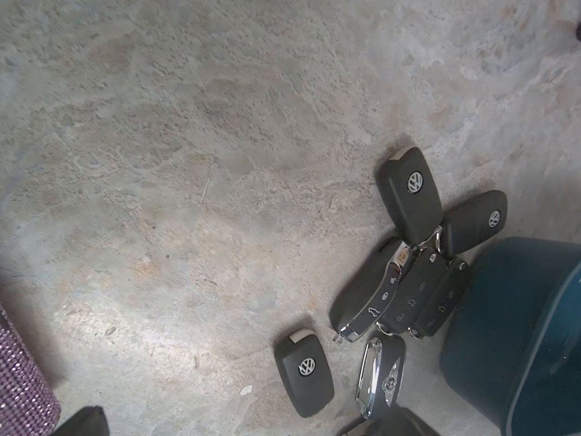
(1) In this picture, how far from the camera is the spot at (335,337)?
Solution: 22.4 centimetres.
(2) Is the spot at (95,366) farther from the camera than the spot at (248,415)?
Solution: No.
(3) Check: the spot at (122,155) nearer than 9.5 centimetres to camera?
Solution: No.
(4) The spot at (443,1) and the spot at (207,319): which is further from the camera?
Solution: The spot at (443,1).
